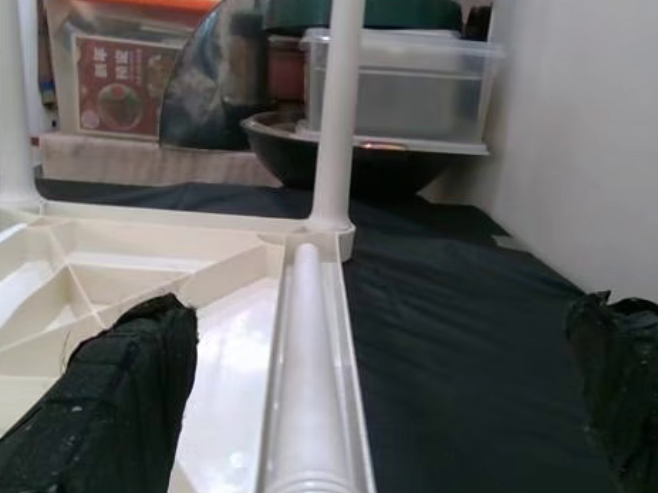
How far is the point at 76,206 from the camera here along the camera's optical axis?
1.811 feet

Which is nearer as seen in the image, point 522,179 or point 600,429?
point 600,429

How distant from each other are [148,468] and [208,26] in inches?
40.88

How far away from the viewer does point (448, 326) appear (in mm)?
454

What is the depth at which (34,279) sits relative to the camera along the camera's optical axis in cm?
44.7

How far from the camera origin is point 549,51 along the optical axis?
648 mm

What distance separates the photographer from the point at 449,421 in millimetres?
334

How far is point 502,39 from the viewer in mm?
764

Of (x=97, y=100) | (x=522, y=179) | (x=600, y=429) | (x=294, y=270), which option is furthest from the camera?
(x=97, y=100)

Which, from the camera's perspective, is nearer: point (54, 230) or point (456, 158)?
point (54, 230)

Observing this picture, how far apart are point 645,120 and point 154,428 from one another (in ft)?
1.67

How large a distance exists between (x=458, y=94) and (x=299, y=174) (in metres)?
0.24

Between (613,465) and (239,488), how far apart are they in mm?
206

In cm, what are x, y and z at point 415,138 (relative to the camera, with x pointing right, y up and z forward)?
(11.4, 14.1, 76.6)

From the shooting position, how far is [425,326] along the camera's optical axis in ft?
1.48

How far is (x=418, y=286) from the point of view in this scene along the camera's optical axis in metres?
0.52

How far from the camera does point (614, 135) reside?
1.711 feet

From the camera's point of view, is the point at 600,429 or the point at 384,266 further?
the point at 384,266

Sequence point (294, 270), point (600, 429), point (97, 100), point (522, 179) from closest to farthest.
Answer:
point (600, 429) < point (294, 270) < point (522, 179) < point (97, 100)

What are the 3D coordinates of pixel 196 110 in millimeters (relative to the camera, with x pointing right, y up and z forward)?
(-235, 243, 1046)

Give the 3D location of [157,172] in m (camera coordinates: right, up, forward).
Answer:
(-0.314, 0.134, 1.072)

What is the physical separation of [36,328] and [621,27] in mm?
535

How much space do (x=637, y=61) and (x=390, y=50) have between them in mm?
308
